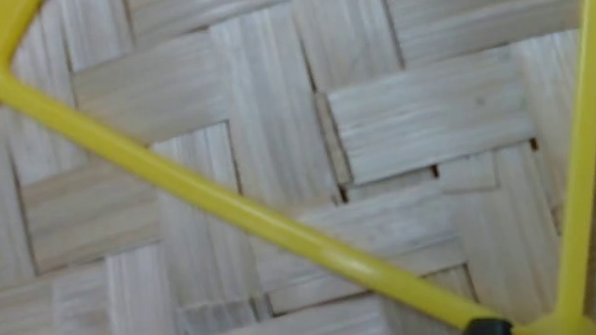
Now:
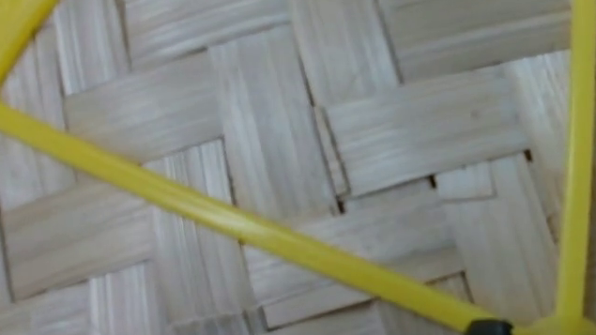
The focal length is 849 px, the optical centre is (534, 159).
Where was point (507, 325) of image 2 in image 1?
on the gripper
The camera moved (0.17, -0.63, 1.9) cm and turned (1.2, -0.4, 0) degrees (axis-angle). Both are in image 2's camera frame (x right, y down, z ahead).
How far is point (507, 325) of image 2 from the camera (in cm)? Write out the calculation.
Match in image 1: it moves with the camera, so can't triangulate
Depth by eye: about 11.1 cm
